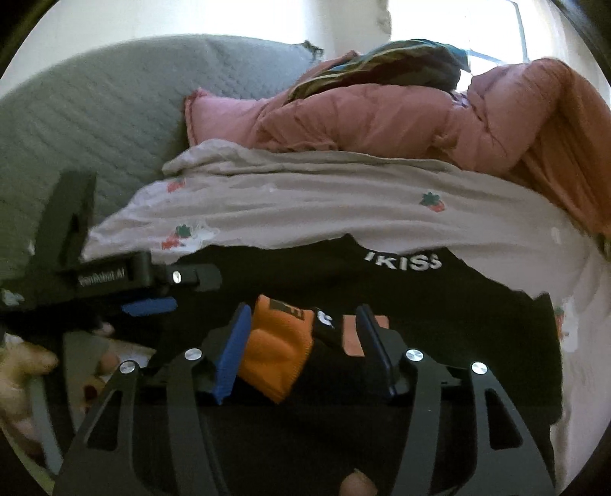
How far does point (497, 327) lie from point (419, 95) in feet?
1.58

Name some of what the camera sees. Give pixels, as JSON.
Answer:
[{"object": "grey quilted cover", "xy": [95, 114]}]

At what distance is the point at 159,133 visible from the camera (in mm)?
578

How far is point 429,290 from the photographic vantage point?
0.22m

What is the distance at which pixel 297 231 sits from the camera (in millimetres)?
330

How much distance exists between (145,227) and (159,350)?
301 mm

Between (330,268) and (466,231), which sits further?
(466,231)

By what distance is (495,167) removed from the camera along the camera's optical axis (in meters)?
0.34

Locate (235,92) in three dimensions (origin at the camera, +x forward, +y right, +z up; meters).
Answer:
(0.808, -0.290, 0.678)

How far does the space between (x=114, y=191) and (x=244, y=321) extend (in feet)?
2.18

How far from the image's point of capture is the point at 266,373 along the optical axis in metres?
0.15

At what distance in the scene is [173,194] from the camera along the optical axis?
0.48 metres

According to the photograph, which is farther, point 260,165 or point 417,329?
point 260,165

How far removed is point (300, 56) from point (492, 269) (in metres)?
1.64

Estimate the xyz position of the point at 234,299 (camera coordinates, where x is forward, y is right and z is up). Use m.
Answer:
(0.231, -0.071, -0.050)

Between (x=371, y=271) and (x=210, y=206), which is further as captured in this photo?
(x=210, y=206)

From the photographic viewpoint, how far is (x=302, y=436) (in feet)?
0.40

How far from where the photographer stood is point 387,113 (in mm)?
411
